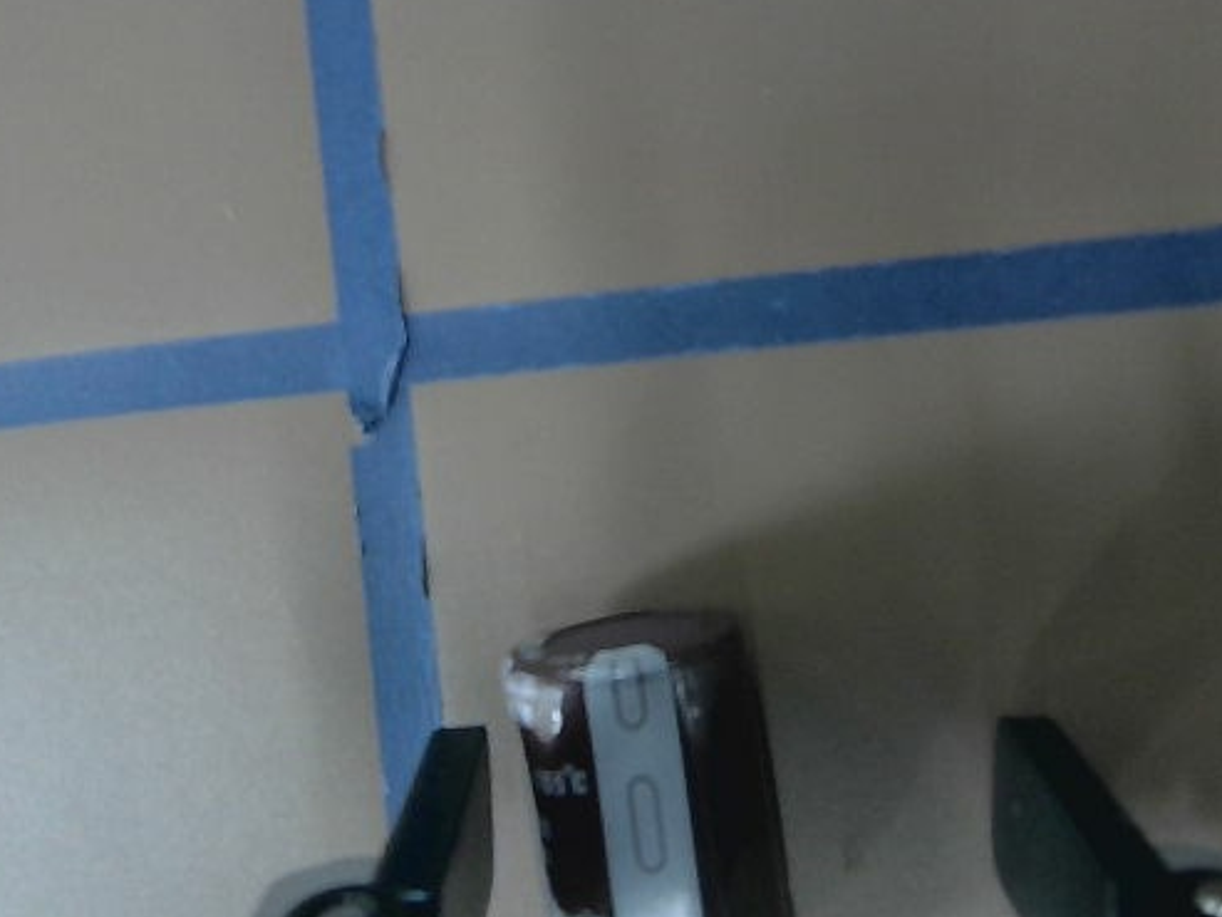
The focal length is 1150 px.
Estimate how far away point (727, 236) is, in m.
0.155
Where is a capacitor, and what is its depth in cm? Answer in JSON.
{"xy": [635, 710], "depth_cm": 12.7}
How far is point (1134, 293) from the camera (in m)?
0.146
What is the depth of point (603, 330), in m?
0.158
